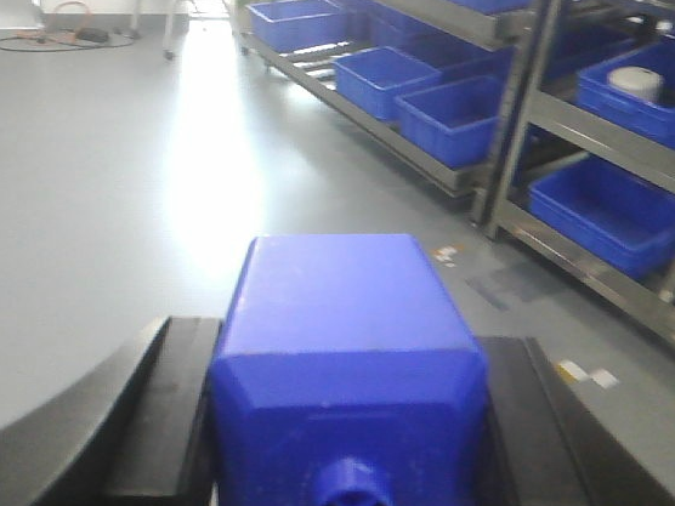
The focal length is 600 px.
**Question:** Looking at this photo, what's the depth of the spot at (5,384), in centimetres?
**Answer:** around 139.1 centimetres

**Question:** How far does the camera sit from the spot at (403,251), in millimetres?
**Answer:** around 133 millimetres

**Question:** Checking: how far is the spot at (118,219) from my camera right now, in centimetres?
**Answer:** around 200.6 centimetres

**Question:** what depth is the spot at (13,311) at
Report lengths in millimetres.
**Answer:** around 1587 millimetres

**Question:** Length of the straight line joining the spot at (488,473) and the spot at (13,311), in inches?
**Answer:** around 68.5 inches

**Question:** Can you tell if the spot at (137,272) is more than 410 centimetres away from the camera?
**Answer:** no

